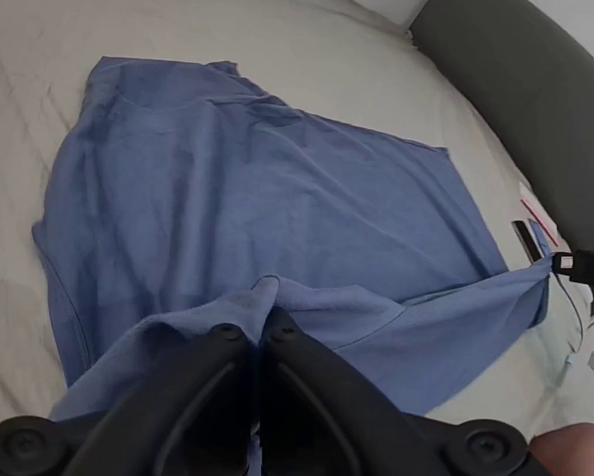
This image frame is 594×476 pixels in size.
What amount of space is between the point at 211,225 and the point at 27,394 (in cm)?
17.7

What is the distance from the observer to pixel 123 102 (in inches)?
9.91

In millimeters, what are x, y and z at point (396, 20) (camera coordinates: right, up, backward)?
(528, 1034, -1352)

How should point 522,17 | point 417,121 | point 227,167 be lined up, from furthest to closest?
1. point 522,17
2. point 417,121
3. point 227,167

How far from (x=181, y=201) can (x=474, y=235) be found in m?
0.47

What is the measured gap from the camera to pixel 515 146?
3.405 feet

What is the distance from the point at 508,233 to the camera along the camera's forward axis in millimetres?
636

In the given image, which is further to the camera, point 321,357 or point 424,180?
point 424,180

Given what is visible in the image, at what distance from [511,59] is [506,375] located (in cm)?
116.3

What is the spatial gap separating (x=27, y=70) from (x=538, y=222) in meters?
1.18

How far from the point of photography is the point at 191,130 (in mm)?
276

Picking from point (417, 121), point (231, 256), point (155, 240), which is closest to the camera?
point (155, 240)

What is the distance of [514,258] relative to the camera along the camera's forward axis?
1.940ft

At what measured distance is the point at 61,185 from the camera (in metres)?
0.19

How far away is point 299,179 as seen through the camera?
33.8 cm

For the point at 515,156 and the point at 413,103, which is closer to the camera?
the point at 413,103

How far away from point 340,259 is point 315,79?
0.34 meters

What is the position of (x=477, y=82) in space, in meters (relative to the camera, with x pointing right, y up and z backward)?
(0.755, 0.581, -1.124)

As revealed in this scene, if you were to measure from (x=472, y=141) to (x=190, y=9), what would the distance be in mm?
800

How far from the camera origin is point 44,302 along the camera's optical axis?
16.5cm

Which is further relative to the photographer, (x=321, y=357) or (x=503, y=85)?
(x=503, y=85)

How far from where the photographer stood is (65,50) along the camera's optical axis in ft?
0.84

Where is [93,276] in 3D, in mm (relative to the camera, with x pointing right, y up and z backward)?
(-127, -30, -186)
